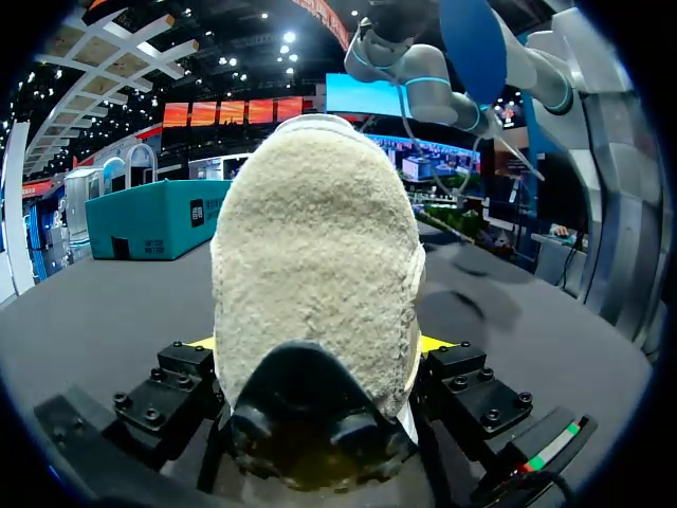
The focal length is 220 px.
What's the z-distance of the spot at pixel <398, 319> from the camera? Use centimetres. Around 5.5 cm
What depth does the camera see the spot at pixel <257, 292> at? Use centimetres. Around 5.2 cm
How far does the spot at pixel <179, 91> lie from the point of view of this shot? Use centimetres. Around 351.1 cm
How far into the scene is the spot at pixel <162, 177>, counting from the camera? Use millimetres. Around 4276 mm
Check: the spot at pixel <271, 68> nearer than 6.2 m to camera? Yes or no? Yes
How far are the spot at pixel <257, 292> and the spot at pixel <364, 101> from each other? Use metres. Around 2.706 m
